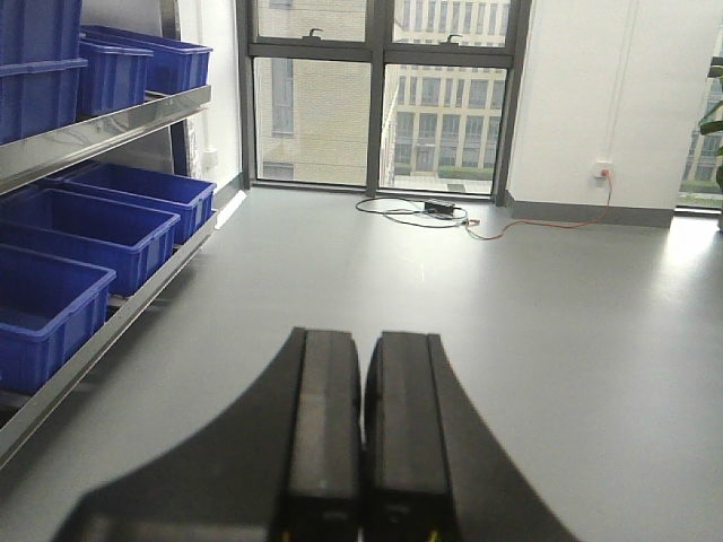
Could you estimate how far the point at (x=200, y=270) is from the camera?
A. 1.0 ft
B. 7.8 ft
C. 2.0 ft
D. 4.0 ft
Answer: B.
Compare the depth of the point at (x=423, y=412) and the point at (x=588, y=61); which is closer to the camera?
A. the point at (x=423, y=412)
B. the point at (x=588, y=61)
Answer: A.
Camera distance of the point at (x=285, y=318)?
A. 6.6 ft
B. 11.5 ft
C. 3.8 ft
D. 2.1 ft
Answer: A.
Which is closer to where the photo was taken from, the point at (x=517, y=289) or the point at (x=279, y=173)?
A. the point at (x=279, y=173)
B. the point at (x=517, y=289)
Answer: B.
